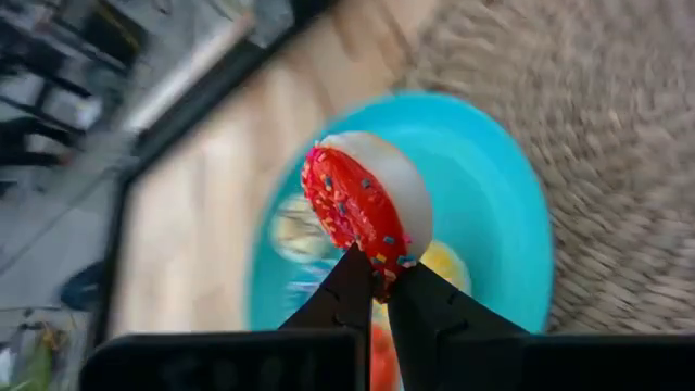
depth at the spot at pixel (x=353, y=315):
6 cm
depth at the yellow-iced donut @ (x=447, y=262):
17 cm
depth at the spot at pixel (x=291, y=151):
32 cm
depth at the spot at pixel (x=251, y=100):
41 cm
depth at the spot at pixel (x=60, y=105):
346 cm
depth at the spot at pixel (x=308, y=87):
35 cm
